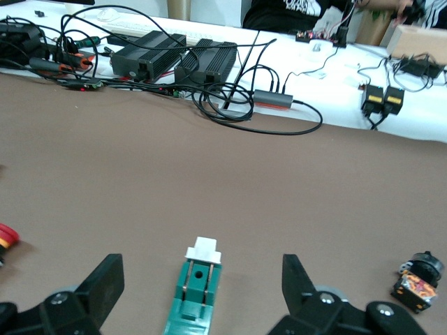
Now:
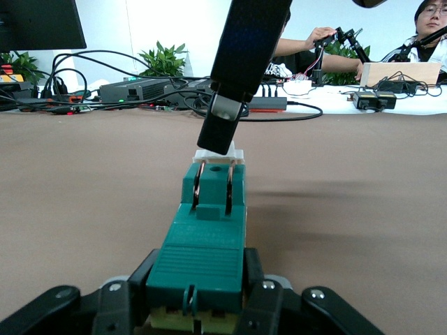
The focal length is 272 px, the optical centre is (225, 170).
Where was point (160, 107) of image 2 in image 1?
[169, 90]
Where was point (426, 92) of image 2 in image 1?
[446, 80]
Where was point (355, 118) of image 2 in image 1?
[348, 139]
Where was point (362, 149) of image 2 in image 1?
[333, 198]
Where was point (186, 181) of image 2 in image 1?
[177, 286]
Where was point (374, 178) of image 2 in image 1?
[325, 246]
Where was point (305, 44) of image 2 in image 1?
out of view
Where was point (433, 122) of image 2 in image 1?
[416, 157]
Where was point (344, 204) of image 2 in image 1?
hidden
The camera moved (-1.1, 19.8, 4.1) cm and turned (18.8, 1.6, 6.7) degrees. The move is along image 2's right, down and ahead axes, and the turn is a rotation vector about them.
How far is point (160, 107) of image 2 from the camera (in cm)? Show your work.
In image 1: (169, 90)
Lens distortion: small
With the camera's turn undone = (169, 90) rotated by (-18.8, -1.6, -6.7) degrees = (160, 188)
Disparity in y = 188 − 107 = 81 px
Pixels from centre = 188 − 170 = 18 px
Depth = (focal length × move down − pixels from centre × move ahead) / disparity = (272 × 19.8 − 18 × 4.1) / 81 = (5385.6 − 73.8) / 81 = 5311.8 / 81 = 65.6 cm
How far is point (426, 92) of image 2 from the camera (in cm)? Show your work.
In image 1: (446, 80)
Lens distortion: small
With the camera's turn undone = (446, 80) rotated by (-18.8, -1.6, -6.7) degrees = (414, 151)
Disparity in y = 151 − 92 = 59 px
Pixels from centre = 151 − 170 = -19 px
Depth = (focal length × move down − pixels from centre × move ahead) / disparity = (272 × 19.8 − (-19) × 4.1) / 59 = (5385.6 − (-77.9)) / 59 = 5463.5 / 59 = 92.6 cm
